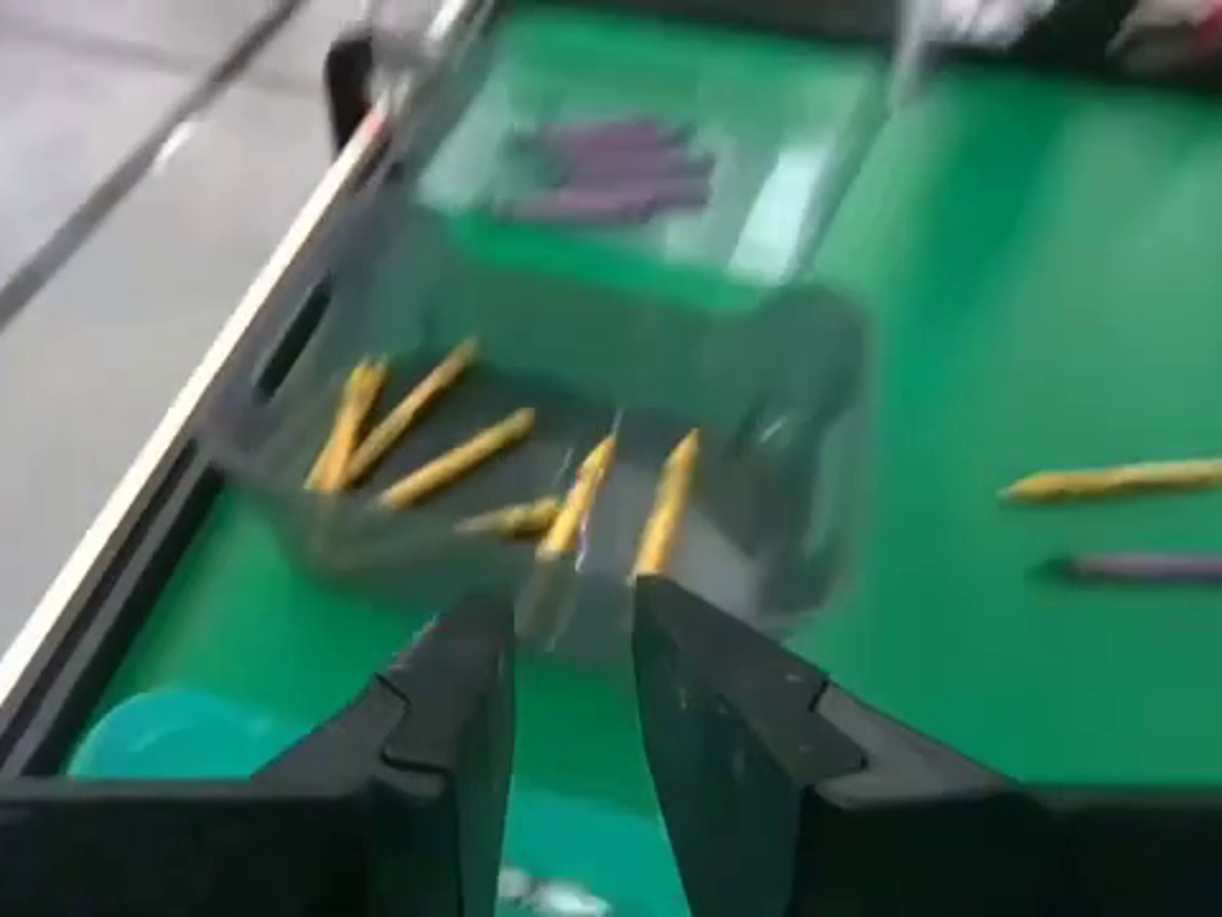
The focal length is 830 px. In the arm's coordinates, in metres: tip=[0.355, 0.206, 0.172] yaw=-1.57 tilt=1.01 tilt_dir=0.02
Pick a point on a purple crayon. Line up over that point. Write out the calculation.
Purple crayon: pixel (1131, 564)
Going straight down, the gripper lands at: (558, 855)
Error right in the picture ≈ 0.223 m
Error up in the picture ≈ 0.109 m
Picture right, in the arm's axes = (cos(yaw), sin(yaw)) = (cos(-1.57), sin(-1.57)) = (0.001, -1.000)
Picture up, in the arm's axes = (-sin(yaw), cos(yaw)) = (1.000, 0.001)
Move = error right * picture right + error up * picture up = 0.223 * (0.001, -1.000) + 0.109 * (1.000, 0.001) = (0.109, -0.223) m
Goal = tip + move = (0.355, 0.206) + (0.109, -0.223) = (0.464, -0.017) m
Length of the move = sqrt(0.109^2 + (-0.223)^2) = 0.248 m
Lined up before moving (within 0.02 m)? 0.248 >= 0.02, so no
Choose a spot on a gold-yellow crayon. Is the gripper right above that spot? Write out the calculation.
Gold-yellow crayon: pixel (1202, 472)
Going straight down, the gripper lands at: (558, 855)
Error right in the picture ≈ 0.268 m
Error up in the picture ≈ 0.149 m
Picture right, in the arm's axes = (cos(yaw), sin(yaw)) = (cos(-1.57), sin(-1.57)) = (0.001, -1.000)
Picture up, in the arm's axes = (-sin(yaw), cos(yaw)) = (1.000, 0.001)
Move = error right * picture right + error up * picture up = 0.268 * (0.001, -1.000) + 0.149 * (1.000, 0.001) = (0.149, -0.268) m
Goal = tip + move = (0.355, 0.206) + (0.149, -0.268) = (0.504, -0.062) m
Length of the move = sqrt(0.149^2 + (-0.268)^2) = 0.307 m
Lined up (within 0.02 m)? 0.307 >= 0.02, so no
